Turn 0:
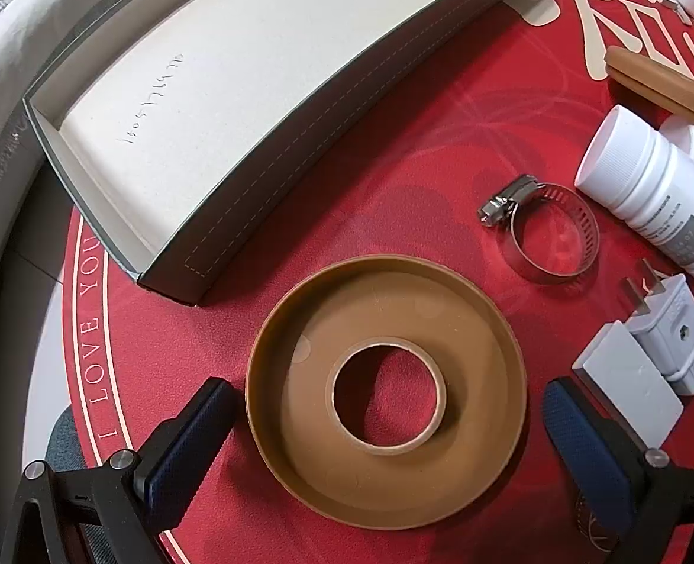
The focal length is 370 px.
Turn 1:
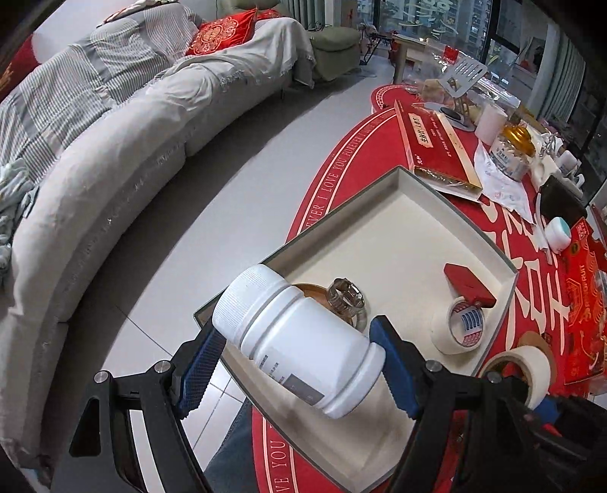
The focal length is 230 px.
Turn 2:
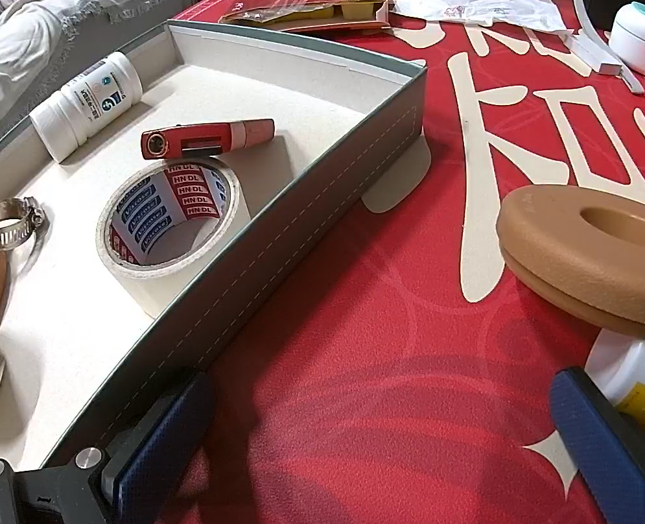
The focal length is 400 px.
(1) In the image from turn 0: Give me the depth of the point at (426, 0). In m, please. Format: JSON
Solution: {"result_m": 0.157}
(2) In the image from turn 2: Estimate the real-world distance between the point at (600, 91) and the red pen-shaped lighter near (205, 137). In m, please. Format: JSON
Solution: {"result_m": 0.237}
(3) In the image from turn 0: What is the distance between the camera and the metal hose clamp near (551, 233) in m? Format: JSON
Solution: {"result_m": 0.116}
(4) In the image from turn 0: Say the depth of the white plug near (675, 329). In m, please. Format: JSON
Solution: {"result_m": 0.086}
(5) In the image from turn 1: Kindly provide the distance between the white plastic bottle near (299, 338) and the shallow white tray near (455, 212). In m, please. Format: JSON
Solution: {"result_m": 0.249}
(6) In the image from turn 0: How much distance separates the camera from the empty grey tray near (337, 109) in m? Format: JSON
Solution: {"result_m": 0.118}
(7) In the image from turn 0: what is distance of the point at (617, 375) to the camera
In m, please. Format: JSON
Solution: {"result_m": 0.091}
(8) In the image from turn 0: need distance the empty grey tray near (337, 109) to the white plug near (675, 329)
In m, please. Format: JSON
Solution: {"result_m": 0.143}
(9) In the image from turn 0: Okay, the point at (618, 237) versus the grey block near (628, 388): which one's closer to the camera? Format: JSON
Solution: {"result": "grey block near (628, 388)"}
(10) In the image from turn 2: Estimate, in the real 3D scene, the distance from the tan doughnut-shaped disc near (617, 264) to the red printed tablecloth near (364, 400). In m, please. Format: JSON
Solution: {"result_m": 0.077}
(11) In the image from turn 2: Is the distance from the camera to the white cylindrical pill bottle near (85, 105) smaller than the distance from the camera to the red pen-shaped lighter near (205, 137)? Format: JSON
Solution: {"result": false}
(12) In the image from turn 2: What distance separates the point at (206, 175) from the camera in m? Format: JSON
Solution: {"result_m": 0.130}
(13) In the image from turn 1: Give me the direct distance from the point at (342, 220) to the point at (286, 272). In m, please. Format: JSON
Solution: {"result_m": 0.082}
